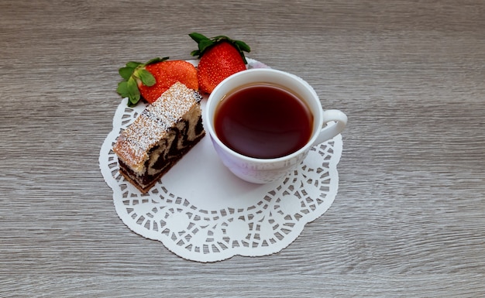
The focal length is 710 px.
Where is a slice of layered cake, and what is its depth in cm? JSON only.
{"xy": [159, 136], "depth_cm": 54.9}
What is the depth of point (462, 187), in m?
0.58
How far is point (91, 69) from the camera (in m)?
0.64
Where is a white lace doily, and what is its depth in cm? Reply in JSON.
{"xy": [220, 201], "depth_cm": 56.1}
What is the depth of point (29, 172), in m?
0.58
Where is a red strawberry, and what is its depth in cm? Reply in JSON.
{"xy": [154, 78], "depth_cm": 60.8}
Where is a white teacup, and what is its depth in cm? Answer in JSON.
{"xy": [276, 164], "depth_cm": 52.7}
